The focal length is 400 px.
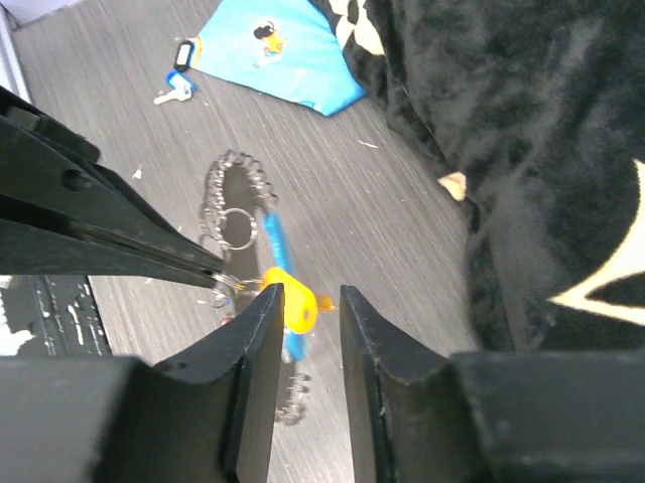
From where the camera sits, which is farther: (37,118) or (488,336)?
(488,336)

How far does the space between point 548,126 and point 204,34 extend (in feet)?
1.538

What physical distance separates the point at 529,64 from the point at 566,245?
0.138m

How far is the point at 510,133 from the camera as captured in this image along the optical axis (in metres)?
0.315

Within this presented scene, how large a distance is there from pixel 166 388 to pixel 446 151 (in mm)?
384

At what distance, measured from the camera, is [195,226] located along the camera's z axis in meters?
0.476

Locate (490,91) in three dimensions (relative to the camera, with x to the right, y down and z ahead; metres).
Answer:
(0.142, -0.128, 0.323)

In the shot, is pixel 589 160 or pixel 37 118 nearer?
pixel 37 118

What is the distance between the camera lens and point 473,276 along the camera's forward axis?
382 mm

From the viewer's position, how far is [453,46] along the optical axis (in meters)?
0.341

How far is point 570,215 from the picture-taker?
27.7 centimetres

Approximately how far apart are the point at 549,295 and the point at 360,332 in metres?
0.255

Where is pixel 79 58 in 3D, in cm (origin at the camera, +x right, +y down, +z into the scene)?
(-34.3, -27.0, 56.5)

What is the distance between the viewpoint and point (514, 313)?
1.082 feet

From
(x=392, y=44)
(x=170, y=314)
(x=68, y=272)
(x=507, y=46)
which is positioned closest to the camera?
(x=68, y=272)

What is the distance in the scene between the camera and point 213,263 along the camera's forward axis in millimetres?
188

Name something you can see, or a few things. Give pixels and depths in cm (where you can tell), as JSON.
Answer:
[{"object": "black cushion", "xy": [534, 151], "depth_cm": 29.3}, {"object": "keyring", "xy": [272, 233]}, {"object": "desk", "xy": [403, 231], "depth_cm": 44.9}, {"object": "small key", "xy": [179, 93], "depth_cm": 52.8}, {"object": "blue sheet", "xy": [292, 60], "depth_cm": 51.1}, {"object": "yellow tag", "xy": [294, 307], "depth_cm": 17.2}]

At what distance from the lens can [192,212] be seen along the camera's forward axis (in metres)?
0.481
